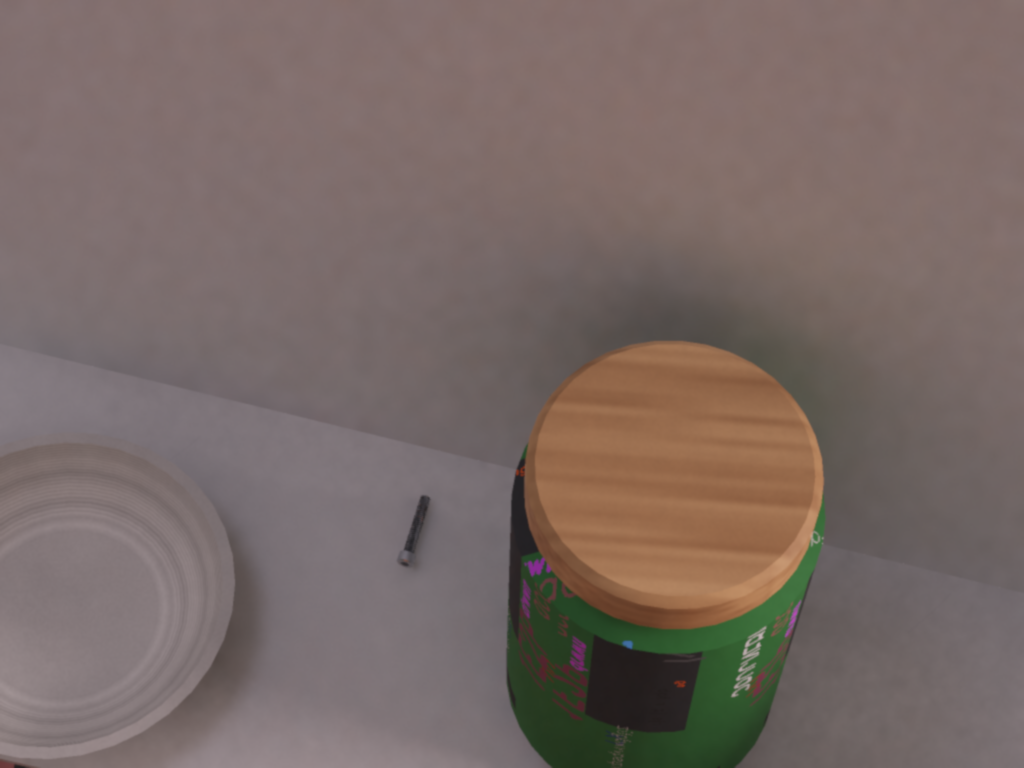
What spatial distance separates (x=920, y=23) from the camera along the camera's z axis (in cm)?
43.0

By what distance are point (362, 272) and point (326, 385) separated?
6.5 cm

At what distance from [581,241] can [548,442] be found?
0.052 metres

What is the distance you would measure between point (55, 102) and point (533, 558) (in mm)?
150

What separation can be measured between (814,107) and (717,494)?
86 mm

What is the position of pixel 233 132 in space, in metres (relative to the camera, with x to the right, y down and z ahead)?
(-0.062, -0.056, 0.524)

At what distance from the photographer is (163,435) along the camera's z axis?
0.640m

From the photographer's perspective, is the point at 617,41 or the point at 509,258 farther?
the point at 509,258

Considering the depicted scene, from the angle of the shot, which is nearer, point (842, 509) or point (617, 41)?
point (617, 41)

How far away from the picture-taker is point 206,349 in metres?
0.622

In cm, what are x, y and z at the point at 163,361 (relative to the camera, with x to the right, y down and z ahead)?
(-9.4, -0.6, 63.5)

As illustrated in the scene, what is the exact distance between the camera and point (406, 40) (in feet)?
1.564

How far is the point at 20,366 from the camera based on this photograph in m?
0.649

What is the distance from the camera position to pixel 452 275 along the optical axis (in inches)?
21.82

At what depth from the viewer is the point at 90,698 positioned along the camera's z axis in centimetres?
59.9

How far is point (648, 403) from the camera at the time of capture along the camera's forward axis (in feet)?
1.655

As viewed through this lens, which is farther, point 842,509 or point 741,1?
point 842,509
